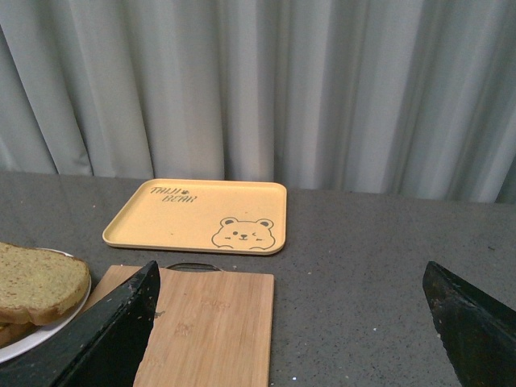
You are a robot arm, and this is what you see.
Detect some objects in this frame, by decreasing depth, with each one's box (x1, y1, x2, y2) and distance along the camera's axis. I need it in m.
gray curtain: [0, 0, 516, 202], 0.623 m
yellow bear tray: [102, 179, 287, 255], 0.607 m
wooden cutting board: [85, 266, 274, 387], 0.373 m
bread slice: [0, 243, 90, 326], 0.372 m

